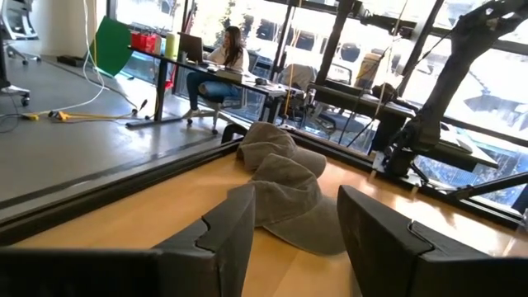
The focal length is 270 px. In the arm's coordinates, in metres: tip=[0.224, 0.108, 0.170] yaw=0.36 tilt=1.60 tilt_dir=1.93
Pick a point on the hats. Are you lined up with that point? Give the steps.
Hats: at (284, 198)
Where the gripper would land if lowered straight down: below the image
Gap right in the image: about 0.052 m
Gap up in the image: about 0.253 m
Image right, in the arm's axes = (cos(yaw), sin(yaw)) = (cos(0.36), sin(0.36)) = (0.936, 0.352)
Image up, in the arm's axes = (-sin(yaw), cos(yaw)) = (-0.352, 0.936)
Move = gap right * image right + gap up * image up = 0.052 * (0.936, 0.352) + 0.253 * (-0.352, 0.936) = (-0.040, 0.255) m
Target = tip + move = (0.224, 0.108) + (-0.040, 0.255) = (0.184, 0.363) m
Length of the move = sqrt((-0.040)^2 + 0.255^2) = 0.258 m
Lined up (within 0.02 m)? 0.258 >= 0.02, so no
